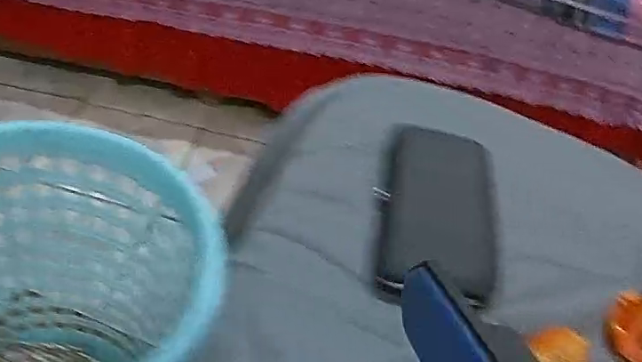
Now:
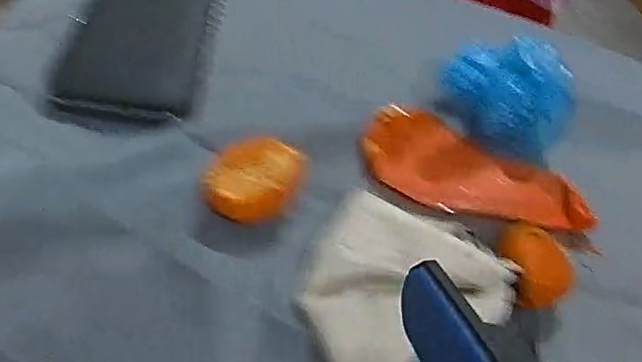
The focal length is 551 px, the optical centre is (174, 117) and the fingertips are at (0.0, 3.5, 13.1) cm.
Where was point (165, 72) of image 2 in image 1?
[474, 260]
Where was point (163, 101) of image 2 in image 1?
[478, 290]
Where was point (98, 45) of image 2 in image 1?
[411, 229]
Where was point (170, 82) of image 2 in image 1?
[479, 270]
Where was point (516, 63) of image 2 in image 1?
out of view
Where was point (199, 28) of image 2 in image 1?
[487, 214]
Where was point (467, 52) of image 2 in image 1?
out of view
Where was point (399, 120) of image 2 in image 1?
[631, 303]
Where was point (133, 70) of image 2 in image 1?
[450, 258]
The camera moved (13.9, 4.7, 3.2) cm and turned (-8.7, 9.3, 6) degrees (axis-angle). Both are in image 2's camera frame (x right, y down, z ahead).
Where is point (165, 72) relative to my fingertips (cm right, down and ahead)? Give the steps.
Match in image 1: (474, 260)
Lens distortion: too large to triangulate
Depth by eye: about 28.8 cm
Right of the camera = (x - centre x) * depth / focal length = (165 - 174) * 28.8 / 551 = -0.5 cm
Down from the camera = (y - centre y) * depth / focal length = (72 - 117) * 28.8 / 551 = -2.4 cm
From the fingertips = (right, down, depth) - fingertips = (-0.5, -2.4, 28.8) - (0.0, 3.5, 13.1) = (-0.5, -5.9, 15.7) cm
Is that point where the fingertips would close? no
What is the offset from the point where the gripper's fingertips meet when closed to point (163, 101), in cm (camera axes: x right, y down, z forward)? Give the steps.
Match in image 1: (478, 290)
Lens distortion: too large to triangulate
Depth by eye: about 27.3 cm
Right of the camera = (x - centre x) * depth / focal length = (163 - 174) * 27.3 / 551 = -0.5 cm
Down from the camera = (y - centre y) * depth / focal length = (101 - 117) * 27.3 / 551 = -0.8 cm
From the fingertips = (right, down, depth) - fingertips = (-0.5, -0.8, 27.3) - (0.0, 3.5, 13.1) = (-0.5, -4.3, 14.2) cm
Is that point where the fingertips would close? no
